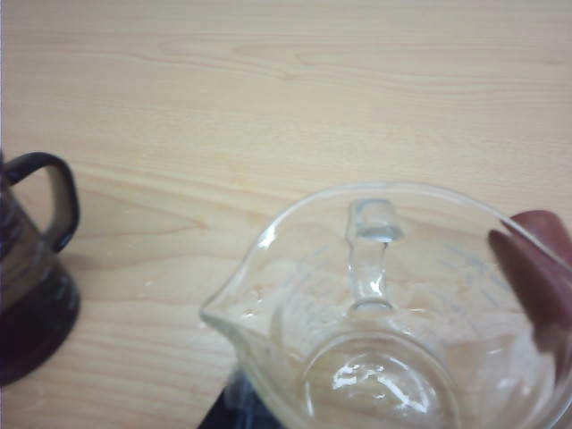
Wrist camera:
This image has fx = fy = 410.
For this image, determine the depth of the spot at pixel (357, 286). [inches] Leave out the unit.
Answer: 5.8
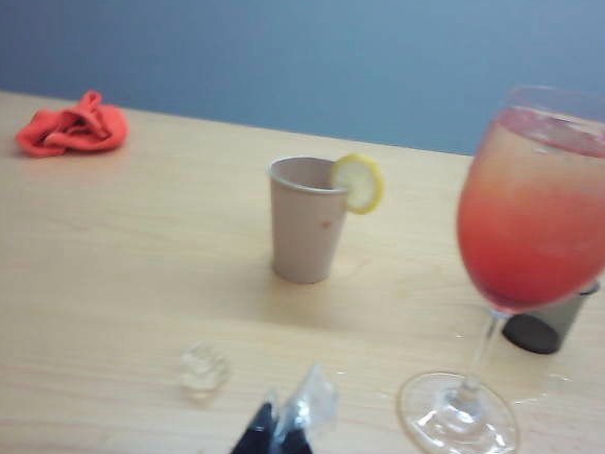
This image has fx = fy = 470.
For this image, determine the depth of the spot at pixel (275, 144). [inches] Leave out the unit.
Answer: 28.4
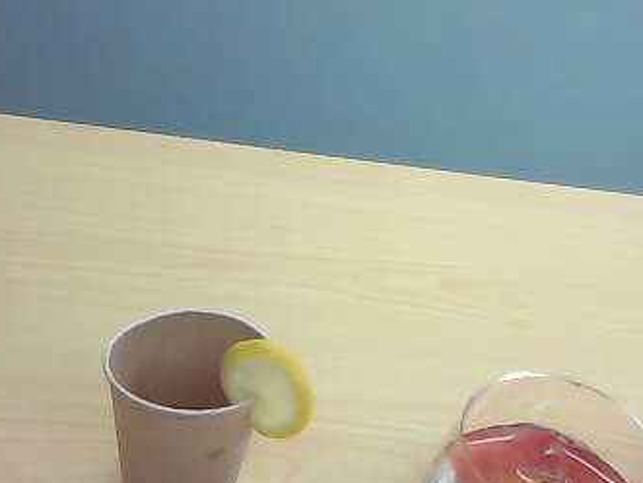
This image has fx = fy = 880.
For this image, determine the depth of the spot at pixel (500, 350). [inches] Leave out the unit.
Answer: 24.2
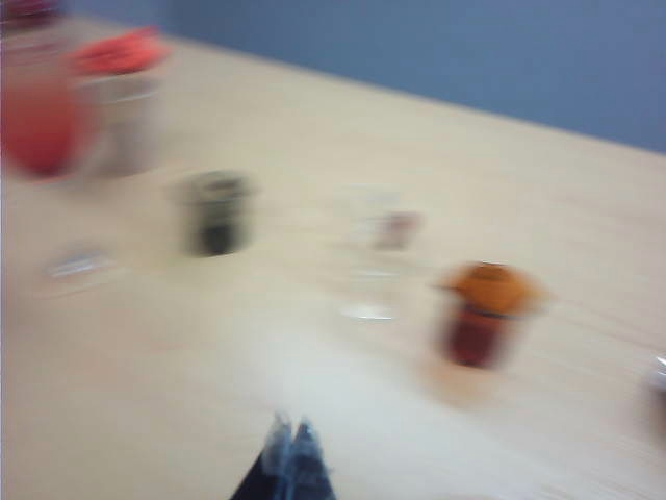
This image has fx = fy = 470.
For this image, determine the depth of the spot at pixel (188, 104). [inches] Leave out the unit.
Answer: 28.6
